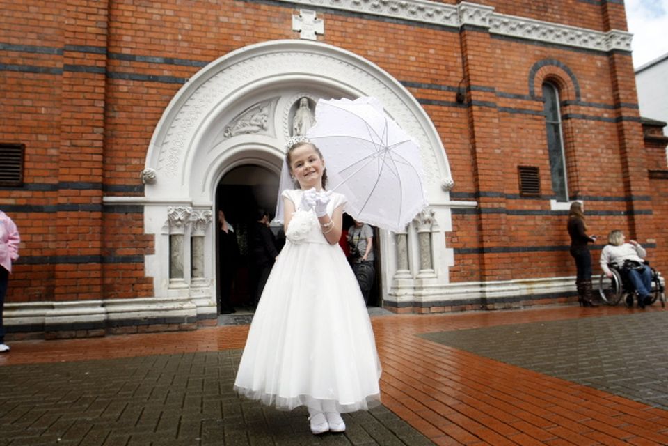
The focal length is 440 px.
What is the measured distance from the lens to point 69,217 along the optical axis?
620 centimetres

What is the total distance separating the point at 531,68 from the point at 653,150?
4.02m

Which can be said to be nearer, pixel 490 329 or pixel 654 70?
pixel 490 329

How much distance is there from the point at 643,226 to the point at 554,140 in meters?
2.72

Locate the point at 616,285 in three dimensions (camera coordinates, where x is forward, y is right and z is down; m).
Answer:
(8.59, 5.47, 1.20)

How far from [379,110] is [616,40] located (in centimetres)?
982

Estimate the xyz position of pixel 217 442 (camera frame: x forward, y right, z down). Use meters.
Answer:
(2.53, -0.66, 1.25)

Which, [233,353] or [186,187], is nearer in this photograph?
[233,353]

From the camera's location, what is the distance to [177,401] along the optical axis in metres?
3.29

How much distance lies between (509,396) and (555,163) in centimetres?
786

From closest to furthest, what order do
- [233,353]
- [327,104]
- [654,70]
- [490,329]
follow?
[327,104] → [233,353] → [490,329] → [654,70]

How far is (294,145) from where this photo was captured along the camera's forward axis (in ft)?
9.44

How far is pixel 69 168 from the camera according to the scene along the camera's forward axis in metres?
6.29

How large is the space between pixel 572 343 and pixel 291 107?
5.66 meters

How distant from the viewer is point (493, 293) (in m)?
8.23

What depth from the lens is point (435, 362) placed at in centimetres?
438

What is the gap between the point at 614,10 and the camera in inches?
402

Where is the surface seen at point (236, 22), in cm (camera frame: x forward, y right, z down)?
(750, -164, -338)

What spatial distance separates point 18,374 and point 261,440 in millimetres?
3087

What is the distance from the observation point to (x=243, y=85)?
7.37 meters

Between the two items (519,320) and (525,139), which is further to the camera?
(525,139)

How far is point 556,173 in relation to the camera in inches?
384

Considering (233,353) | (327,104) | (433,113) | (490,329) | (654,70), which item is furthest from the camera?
(654,70)
